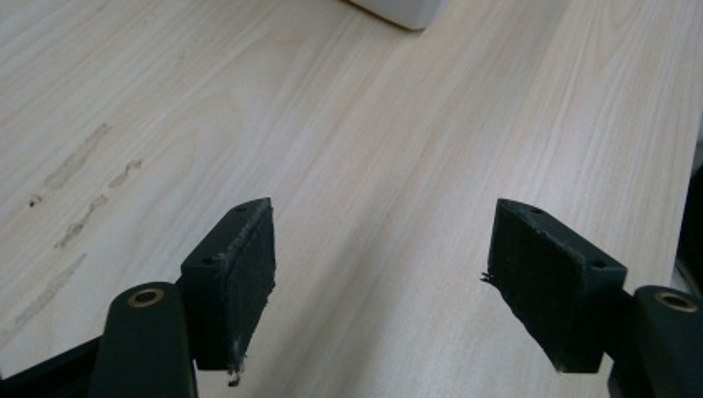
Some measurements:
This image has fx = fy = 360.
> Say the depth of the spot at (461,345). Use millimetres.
Estimated at 163 mm.
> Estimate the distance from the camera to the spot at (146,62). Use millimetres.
That's 196 mm.
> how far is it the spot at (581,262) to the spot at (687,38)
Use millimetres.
285 mm or so.
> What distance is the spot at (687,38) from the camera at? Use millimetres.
Approximately 246 mm.
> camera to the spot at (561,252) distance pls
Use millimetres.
Depth: 73 mm.
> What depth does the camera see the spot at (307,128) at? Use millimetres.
Maybe 192 mm.
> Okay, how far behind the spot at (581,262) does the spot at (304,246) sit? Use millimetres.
102 mm.
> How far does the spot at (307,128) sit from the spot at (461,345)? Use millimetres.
I get 131 mm.
